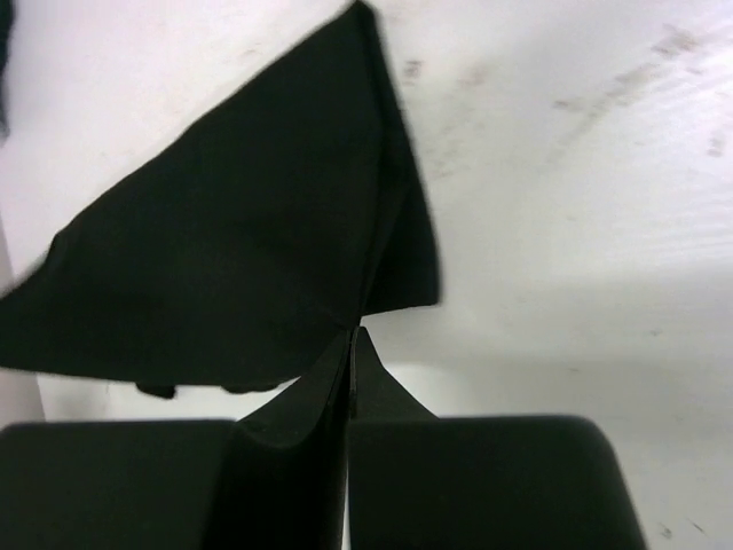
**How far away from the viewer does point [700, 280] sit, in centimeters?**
approximately 14.3 cm

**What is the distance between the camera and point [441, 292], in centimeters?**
approximately 20.4 cm

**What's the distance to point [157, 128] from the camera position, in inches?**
approximately 13.3 in

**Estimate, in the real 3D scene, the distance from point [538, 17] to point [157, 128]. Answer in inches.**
approximately 11.1 in

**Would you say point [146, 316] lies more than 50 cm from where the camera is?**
no

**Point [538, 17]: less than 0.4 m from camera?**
yes

